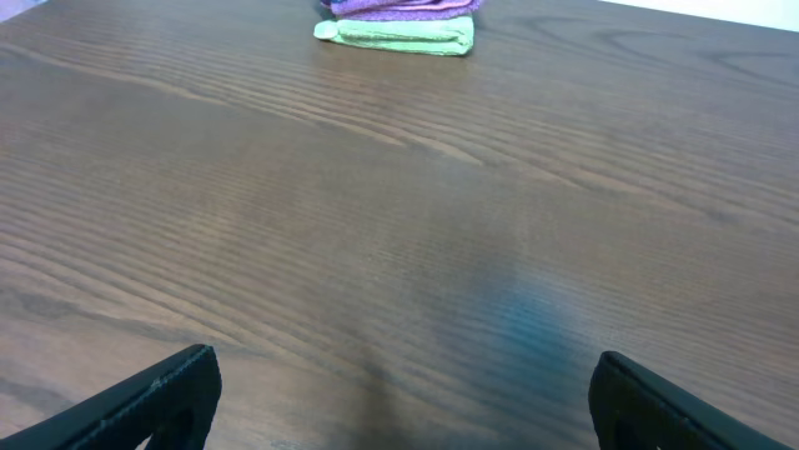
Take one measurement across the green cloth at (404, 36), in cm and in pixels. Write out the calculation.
Real span ≈ 15.0 cm
Edges: (321, 39), (472, 34)
Apparent span = √((472 − 321)² + (39 − 34)²) = 151 px
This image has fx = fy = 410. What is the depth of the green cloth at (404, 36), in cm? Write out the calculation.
Depth = focal length × real span / apparent span = 410 × 15.0 / 151 = 40.7 cm
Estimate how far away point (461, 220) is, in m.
0.27
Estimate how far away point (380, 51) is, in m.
0.41
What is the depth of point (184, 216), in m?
0.27
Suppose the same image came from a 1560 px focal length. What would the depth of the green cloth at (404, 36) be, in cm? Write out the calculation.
Depth = focal length × real span / apparent span = 1560 × 15.0 / 151 = 155.0 cm
